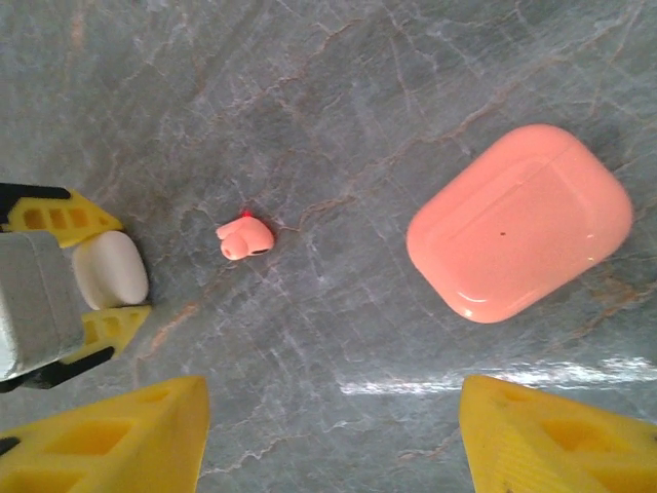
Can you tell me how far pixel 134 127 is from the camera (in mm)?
214

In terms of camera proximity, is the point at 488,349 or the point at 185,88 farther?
the point at 185,88

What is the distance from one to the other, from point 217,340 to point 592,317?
169 mm

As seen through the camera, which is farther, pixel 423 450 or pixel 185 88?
pixel 185 88

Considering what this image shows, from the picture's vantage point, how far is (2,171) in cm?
29.1

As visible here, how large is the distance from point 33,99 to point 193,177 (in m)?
0.149

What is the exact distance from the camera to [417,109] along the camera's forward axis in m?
0.141

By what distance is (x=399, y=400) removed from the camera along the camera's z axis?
164 millimetres

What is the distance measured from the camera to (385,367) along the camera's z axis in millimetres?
165

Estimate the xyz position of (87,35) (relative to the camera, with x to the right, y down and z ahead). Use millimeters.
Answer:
(-135, -115, 219)

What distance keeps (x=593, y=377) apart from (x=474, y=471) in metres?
0.069

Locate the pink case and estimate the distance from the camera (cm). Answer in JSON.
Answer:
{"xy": [517, 221], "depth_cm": 11.4}

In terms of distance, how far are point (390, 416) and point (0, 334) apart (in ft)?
0.518

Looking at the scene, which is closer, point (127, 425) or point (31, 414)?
point (127, 425)

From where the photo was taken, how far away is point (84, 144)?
237 millimetres

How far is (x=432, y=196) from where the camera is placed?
144 millimetres

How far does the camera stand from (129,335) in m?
0.211

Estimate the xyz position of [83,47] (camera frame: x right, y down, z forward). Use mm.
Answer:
(-140, -110, 223)
